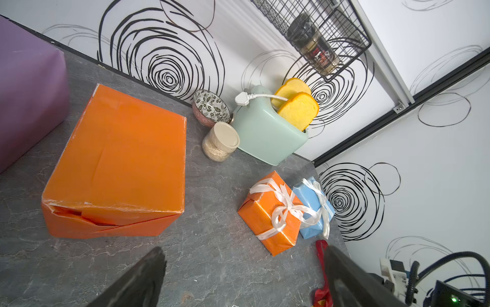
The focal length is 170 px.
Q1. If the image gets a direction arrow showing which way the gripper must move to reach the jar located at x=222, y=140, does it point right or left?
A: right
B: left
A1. B

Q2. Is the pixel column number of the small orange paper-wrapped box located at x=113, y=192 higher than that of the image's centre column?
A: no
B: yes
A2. A

